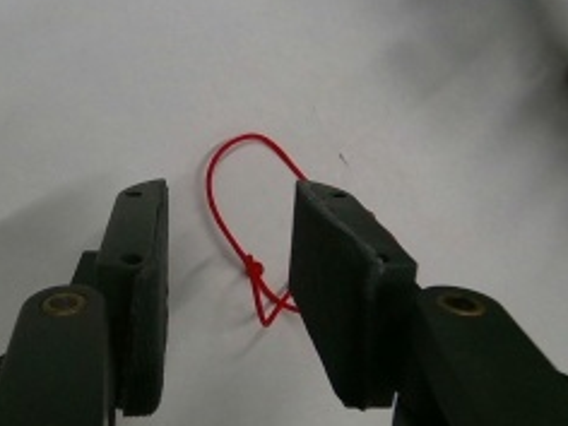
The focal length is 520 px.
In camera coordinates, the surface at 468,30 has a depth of 236 mm.
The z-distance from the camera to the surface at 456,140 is 211 mm.
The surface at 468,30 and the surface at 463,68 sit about 21 mm from each other.
